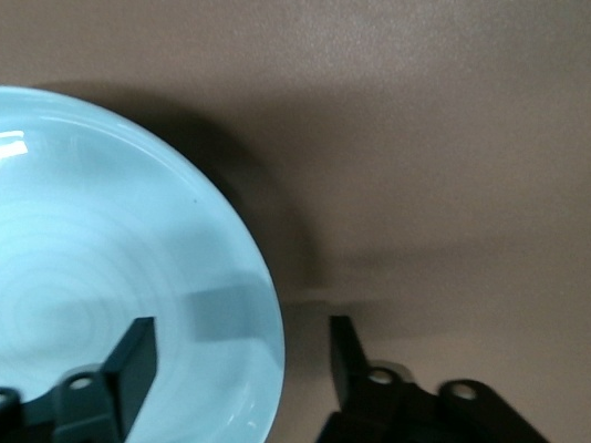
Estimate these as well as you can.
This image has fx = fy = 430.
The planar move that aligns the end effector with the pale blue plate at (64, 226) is 6.9 cm to the left and 4.1 cm up.
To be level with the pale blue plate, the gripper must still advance 0.7 cm.
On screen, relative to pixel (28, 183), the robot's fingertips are lower.
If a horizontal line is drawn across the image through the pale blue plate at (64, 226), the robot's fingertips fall below it.
